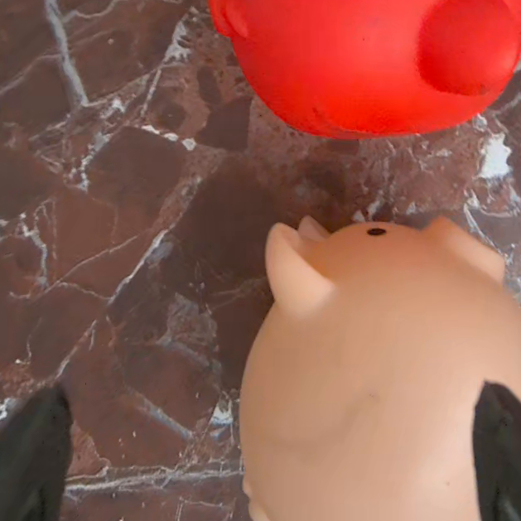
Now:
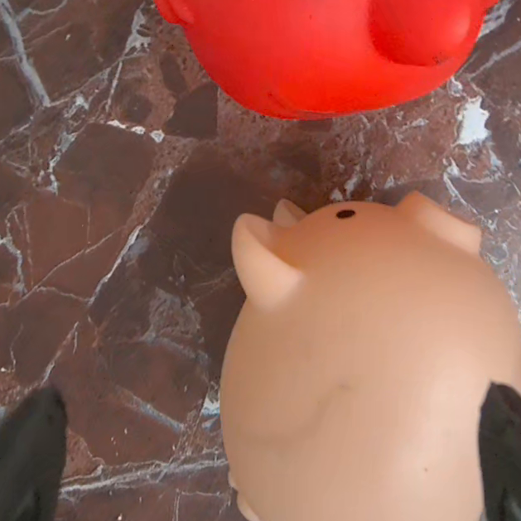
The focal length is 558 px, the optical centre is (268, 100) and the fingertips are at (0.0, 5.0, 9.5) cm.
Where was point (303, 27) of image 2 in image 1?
[355, 49]
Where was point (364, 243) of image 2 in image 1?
[394, 261]
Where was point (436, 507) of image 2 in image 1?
out of view
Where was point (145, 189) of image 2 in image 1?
[173, 194]
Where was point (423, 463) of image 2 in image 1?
[444, 477]
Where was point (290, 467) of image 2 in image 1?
[313, 472]
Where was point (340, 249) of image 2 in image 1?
[371, 265]
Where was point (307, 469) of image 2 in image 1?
[331, 474]
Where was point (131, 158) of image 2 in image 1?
[162, 163]
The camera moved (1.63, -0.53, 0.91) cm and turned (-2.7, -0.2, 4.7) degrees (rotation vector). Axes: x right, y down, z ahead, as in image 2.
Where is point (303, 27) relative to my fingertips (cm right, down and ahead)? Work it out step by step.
In image 1: (355, 49)
Lens distortion: small
Without the rotation = (355, 49) rotated by (2.7, 0.2, -4.7) degrees = (352, 15)
Disparity in x = 352 - 303 = 49 px
Pixels from centre = 352 - 268 = 84 px
Depth = (focal length * move right - pixels from centre * move ahead) / disparity = (558 * 1.63 - 84 * 0.91) / 49 = (909.54 - 76.44) / 49 = 833.1 / 49 = 17.0 cm
Right of the camera = (x - centre x) * depth / focal length = (303 - 268) * 17.0 / 558 = 1.1 cm
Down from the camera = (y - centre y) * depth / focal length = (27 - 100) * 17.0 / 558 = -2.2 cm
From the fingertips = (right, down, depth) - fingertips = (1.1, -2.2, 17.0) - (0.0, 5.0, 9.5) = (1.1, -7.2, 7.5) cm
Is that point where the fingertips would close? no
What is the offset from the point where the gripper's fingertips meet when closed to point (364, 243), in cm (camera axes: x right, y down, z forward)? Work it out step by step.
In image 1: (394, 261)
Lens distortion: small
Without the rotation = (394, 261) rotated by (2.7, 0.2, -4.7) degrees = (406, 222)
Disparity in x = 406 - 364 = 42 px
Pixels from centre = 406 - 268 = 138 px
Depth = (focal length * move right - pixels from centre * move ahead) / disparity = (558 * 1.63 - 138 * 0.91) / 42 = (909.54 - 125.58) / 42 = 783.96 / 42 = 18.7 cm
Right of the camera: about 3.2 cm
Down from the camera: about 4.5 cm
From the fingertips = (right, down, depth) - fingertips = (3.2, 4.5, 18.7) - (0.0, 5.0, 9.5) = (3.2, -0.5, 9.2) cm
Is that point where the fingertips would close? no
